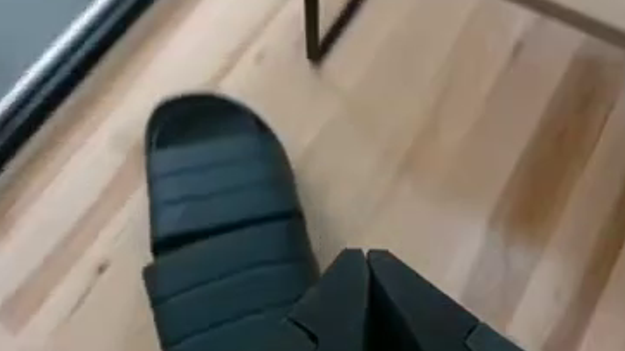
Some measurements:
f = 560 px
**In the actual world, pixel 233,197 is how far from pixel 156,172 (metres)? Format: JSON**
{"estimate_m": 0.06}

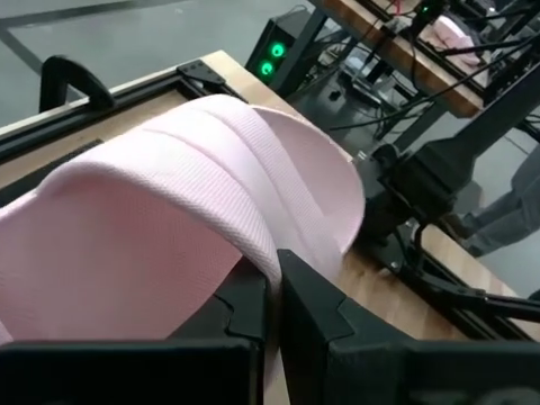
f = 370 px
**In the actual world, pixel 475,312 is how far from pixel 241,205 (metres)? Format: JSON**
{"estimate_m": 0.58}

